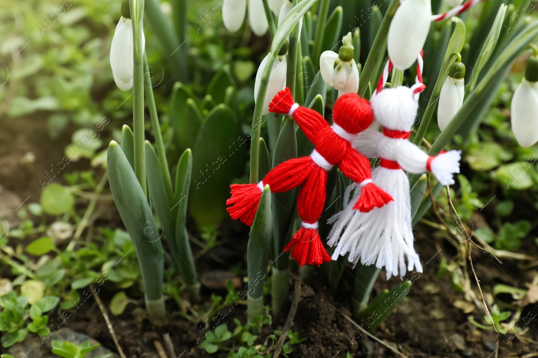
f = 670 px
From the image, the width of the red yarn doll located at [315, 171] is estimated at 2.4 in.
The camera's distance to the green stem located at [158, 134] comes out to 13.2 in.
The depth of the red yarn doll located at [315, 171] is 10.9 in.
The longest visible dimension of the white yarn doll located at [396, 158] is 2.9 in.
